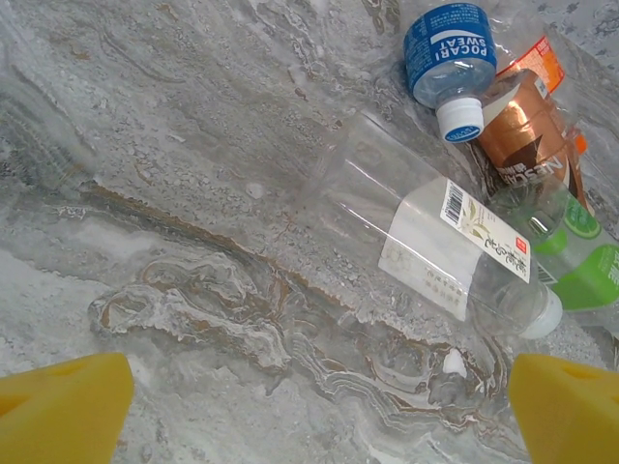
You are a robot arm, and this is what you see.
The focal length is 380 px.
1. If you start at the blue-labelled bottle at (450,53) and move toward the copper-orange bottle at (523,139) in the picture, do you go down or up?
down
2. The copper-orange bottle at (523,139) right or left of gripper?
right
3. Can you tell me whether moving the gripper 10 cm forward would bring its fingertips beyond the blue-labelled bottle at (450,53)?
No.
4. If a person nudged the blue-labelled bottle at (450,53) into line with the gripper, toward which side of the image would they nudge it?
left
